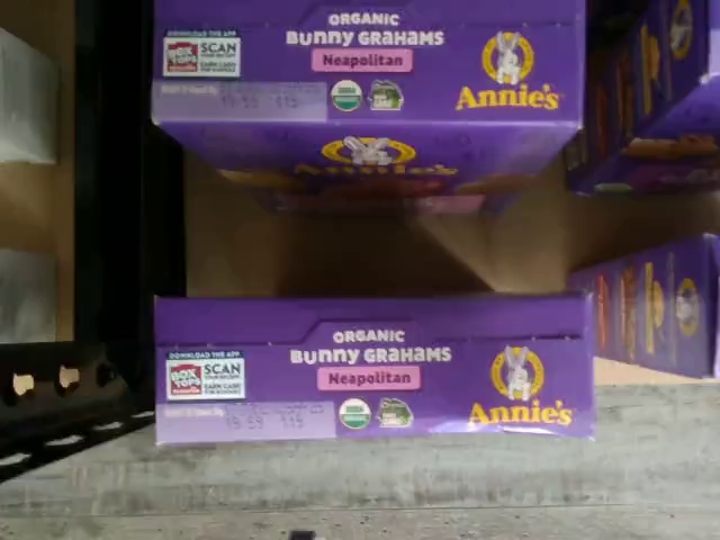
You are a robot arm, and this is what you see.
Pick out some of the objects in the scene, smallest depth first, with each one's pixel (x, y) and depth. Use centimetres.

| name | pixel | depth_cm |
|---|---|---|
| purple cracker box | [228, 370] | 21.2 |
| purple cracker box | [424, 105] | 21.3 |
| purple cracker box | [655, 308] | 25.4 |
| purple cracker box | [653, 119] | 26.3 |
| black metal rack | [57, 401] | 28.2 |
| white plastic package | [28, 81] | 39.5 |

